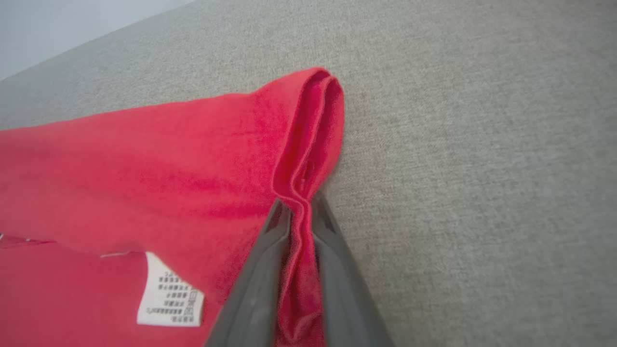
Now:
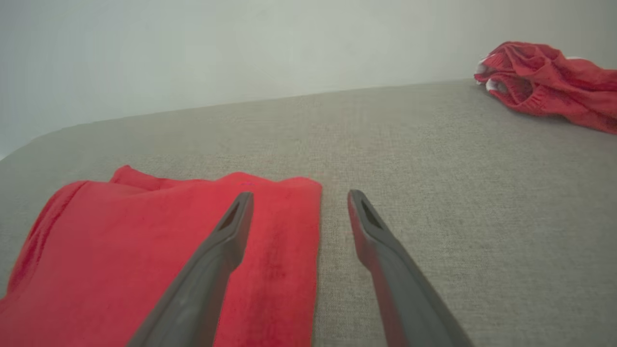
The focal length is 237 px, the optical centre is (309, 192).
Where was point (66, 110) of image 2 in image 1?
out of view
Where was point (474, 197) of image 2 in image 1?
[389, 64]
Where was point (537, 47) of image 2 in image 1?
out of view
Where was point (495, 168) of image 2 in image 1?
[425, 22]
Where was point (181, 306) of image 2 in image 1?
on the gripper
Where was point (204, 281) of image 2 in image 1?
on the gripper
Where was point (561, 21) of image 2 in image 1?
out of view
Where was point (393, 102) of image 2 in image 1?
out of view
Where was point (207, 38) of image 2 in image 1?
out of view
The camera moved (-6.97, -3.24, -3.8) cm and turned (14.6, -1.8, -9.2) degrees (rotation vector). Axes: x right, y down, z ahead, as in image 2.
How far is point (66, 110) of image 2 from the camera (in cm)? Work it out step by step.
Match in image 1: out of view, so can't triangulate
Depth by eye ≈ 63.0 cm
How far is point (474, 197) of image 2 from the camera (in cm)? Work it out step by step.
Match in image 1: (389, 64)
Lens distortion: small
With the camera's turn undone = (389, 64) rotated by (-14.6, 1.8, 9.2) degrees = (403, 146)
Disparity in x = 403 - 474 = -71 px
Pixels from centre = 403 - 309 = 94 px
Depth = (focal length · move right - pixels from centre · move ahead) / disparity = (237 · (-6.97) - 94 · (-3.8)) / (-71) = (-1651.89 - (-357.2)) / (-71) = -1294.69 / (-71) = 18.2 cm
